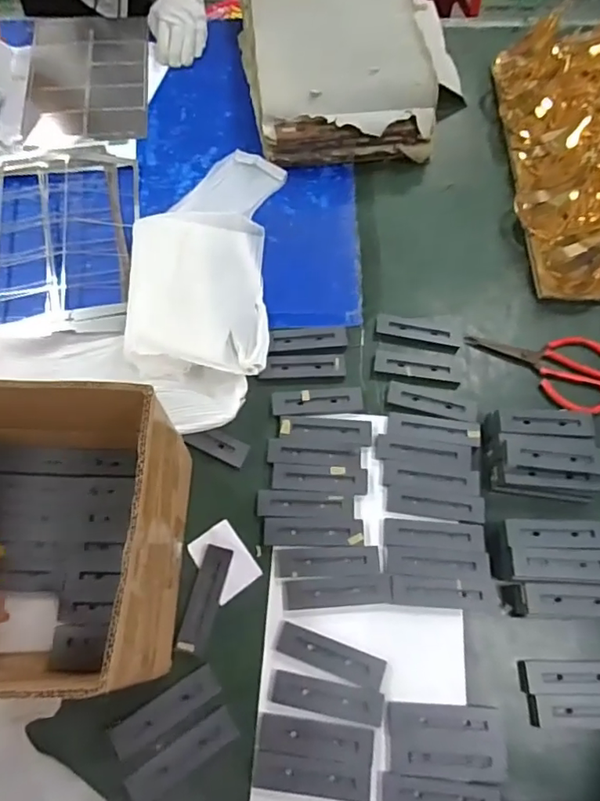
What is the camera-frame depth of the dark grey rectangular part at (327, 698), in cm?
53.4
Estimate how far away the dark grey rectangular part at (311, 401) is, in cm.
65.6
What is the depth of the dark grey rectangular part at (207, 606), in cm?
56.8
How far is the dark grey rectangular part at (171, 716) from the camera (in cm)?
52.9
